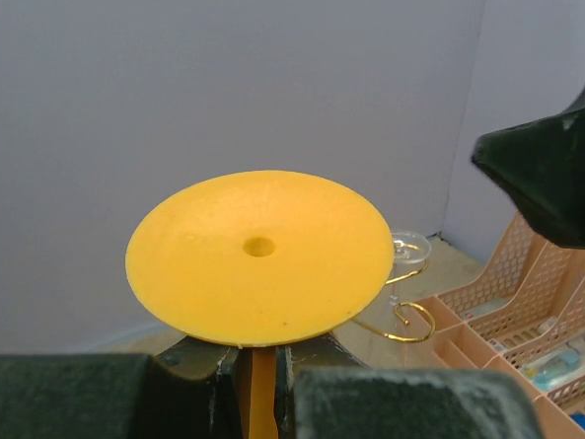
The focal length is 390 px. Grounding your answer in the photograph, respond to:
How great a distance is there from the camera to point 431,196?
1055mm

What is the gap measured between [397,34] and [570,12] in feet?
1.027

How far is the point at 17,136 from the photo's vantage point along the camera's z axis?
1.880ft

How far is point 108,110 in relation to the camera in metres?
0.613

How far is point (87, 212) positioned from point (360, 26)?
61.6 cm

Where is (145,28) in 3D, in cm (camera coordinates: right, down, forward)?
(-22.6, -29.5, 58.7)

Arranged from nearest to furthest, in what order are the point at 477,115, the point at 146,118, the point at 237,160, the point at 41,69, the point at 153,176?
the point at 41,69 → the point at 146,118 → the point at 153,176 → the point at 237,160 → the point at 477,115

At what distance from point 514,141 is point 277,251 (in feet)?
0.362

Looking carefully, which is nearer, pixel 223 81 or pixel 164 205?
pixel 164 205

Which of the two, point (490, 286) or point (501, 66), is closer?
point (490, 286)

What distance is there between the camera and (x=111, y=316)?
2.544 ft

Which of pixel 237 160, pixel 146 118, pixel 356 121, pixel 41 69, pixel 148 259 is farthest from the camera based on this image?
pixel 356 121

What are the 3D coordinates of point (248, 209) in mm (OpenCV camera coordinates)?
(-14, -3, 120)

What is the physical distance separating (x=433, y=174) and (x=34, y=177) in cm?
89.3

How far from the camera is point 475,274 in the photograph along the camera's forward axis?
939 mm

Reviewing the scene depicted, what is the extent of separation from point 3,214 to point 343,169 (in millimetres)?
651

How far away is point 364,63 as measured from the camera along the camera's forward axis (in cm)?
78.3

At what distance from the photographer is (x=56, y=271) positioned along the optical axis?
686 millimetres

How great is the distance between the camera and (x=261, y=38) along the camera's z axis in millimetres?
671

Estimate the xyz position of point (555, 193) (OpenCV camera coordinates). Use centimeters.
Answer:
(11.0, -1.1, 16.0)

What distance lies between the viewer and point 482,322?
2.344 feet

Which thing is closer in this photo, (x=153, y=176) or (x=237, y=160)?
(x=153, y=176)

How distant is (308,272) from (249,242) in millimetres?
21
